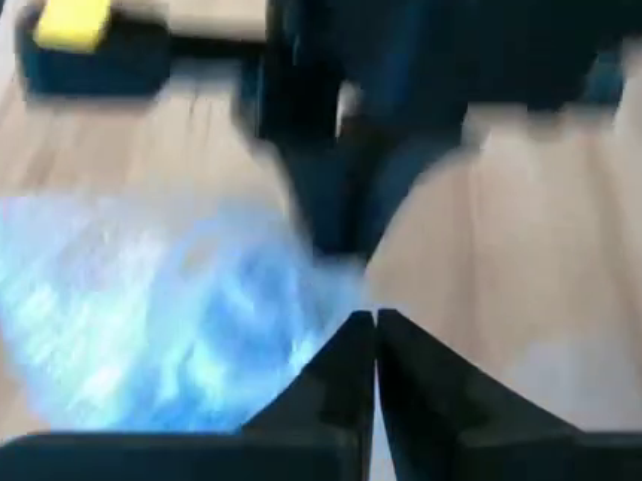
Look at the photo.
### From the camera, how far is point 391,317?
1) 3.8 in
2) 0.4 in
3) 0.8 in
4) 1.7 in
1)

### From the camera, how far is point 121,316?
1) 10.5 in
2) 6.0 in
1)

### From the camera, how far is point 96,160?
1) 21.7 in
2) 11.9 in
2)

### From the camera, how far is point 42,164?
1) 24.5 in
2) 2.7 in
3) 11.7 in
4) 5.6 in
3)

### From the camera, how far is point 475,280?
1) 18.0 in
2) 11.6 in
2)

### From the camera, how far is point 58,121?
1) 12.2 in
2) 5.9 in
1)

